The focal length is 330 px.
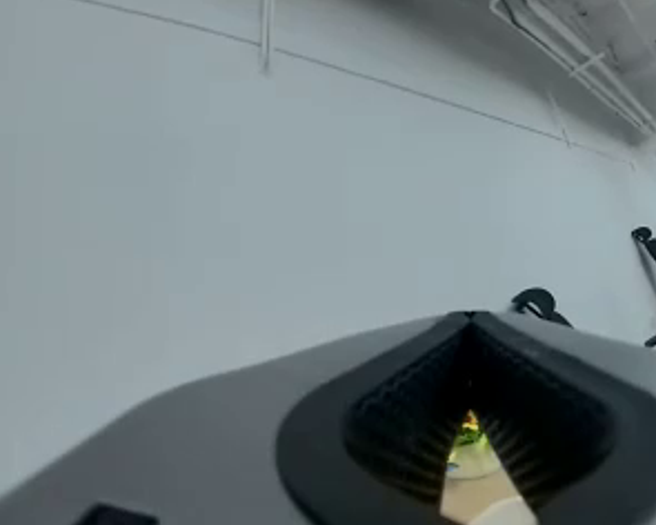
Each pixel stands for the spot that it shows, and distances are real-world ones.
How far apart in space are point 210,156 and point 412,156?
76.8 centimetres

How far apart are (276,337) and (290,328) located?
0.041 metres

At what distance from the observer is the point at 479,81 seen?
69.82 inches

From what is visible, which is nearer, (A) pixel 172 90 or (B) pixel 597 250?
(A) pixel 172 90

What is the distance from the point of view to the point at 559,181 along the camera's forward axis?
6.233ft

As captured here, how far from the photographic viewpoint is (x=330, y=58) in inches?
48.39

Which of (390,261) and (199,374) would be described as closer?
(199,374)

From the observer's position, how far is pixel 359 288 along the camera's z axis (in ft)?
3.408

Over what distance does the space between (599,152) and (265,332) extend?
11.528 feet

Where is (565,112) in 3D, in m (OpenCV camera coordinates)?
(2.215, -1.349, 2.416)

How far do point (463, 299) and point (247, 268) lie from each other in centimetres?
75.5

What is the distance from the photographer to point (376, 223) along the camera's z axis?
113.0 cm

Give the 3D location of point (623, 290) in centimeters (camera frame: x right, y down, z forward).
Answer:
(206.2, 36.4, 189.5)

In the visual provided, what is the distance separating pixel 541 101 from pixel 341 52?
81.17 inches

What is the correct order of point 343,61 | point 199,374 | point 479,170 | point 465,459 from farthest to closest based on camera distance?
point 479,170
point 343,61
point 199,374
point 465,459

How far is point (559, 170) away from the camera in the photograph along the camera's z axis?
6.375 feet

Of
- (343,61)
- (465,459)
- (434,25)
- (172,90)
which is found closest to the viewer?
(465,459)

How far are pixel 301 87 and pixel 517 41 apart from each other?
2665 millimetres

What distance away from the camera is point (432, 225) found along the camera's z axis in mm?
1240

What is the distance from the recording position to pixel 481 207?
1404mm

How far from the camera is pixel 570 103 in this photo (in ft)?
8.449

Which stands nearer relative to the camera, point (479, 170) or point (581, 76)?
point (479, 170)

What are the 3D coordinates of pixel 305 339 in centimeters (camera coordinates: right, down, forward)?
(-5.9, 19.5, 92.8)
